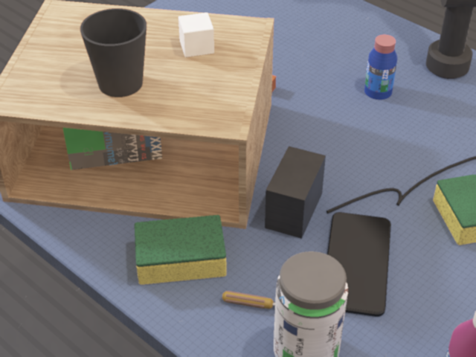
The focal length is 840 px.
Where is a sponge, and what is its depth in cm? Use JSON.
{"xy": [458, 207], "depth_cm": 107.7}
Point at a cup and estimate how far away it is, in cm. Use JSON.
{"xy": [116, 59], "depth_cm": 100.4}
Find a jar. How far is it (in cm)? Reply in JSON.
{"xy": [309, 306], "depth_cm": 85.3}
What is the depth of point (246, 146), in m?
1.00
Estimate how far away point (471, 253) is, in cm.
107.1
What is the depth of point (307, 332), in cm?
87.9
